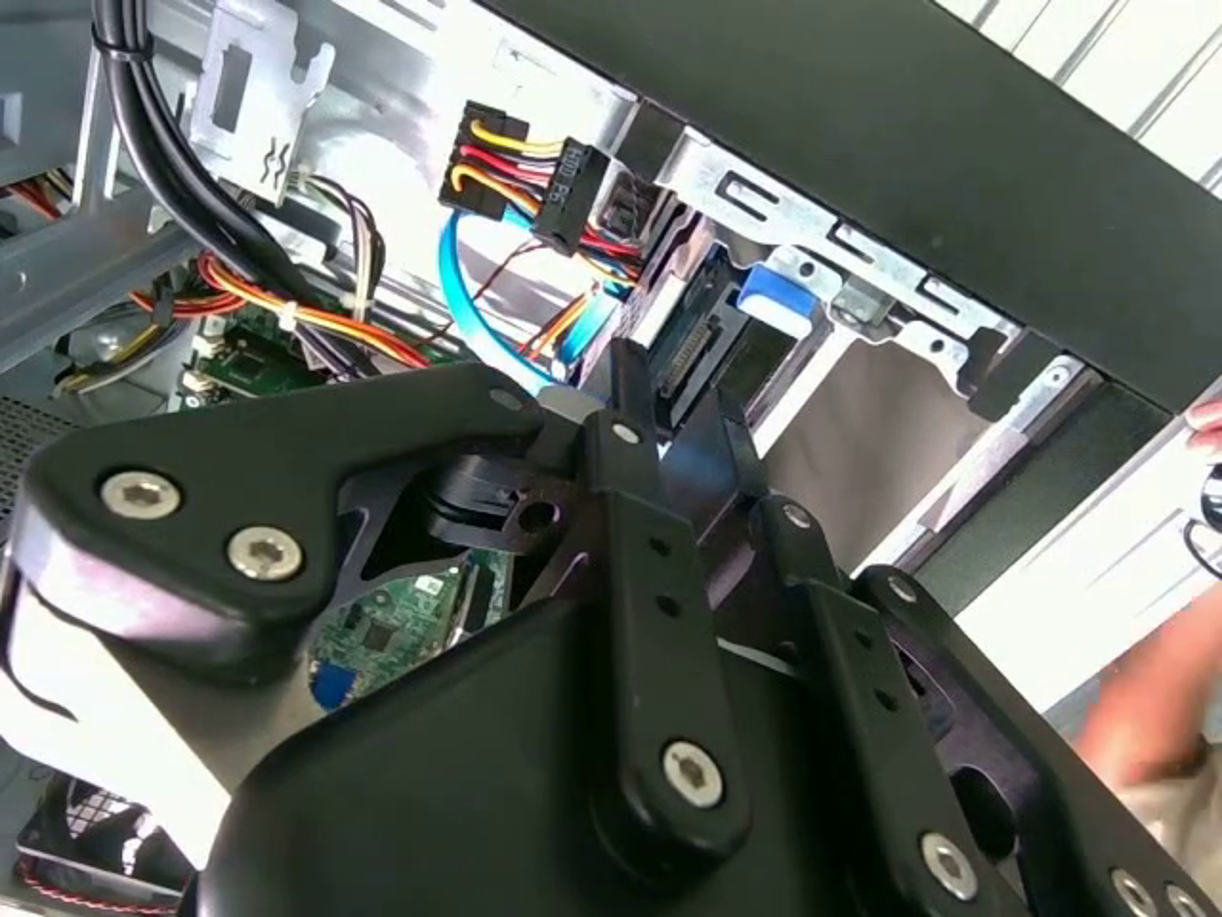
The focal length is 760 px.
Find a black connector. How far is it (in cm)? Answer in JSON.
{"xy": [575, 182], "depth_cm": 14.2}
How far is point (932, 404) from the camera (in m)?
0.231
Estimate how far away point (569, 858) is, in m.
0.061
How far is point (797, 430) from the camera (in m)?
0.324
